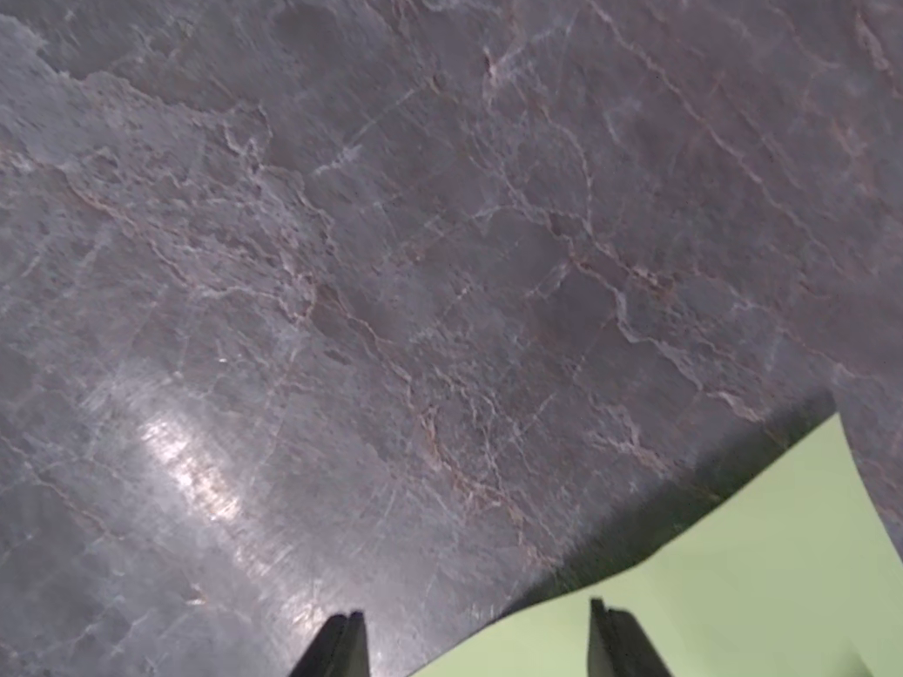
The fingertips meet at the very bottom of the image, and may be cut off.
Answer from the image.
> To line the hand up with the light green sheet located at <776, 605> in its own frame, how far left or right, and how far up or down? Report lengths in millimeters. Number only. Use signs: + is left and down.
(-78, 38)
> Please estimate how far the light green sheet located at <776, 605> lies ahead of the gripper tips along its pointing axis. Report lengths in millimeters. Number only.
39
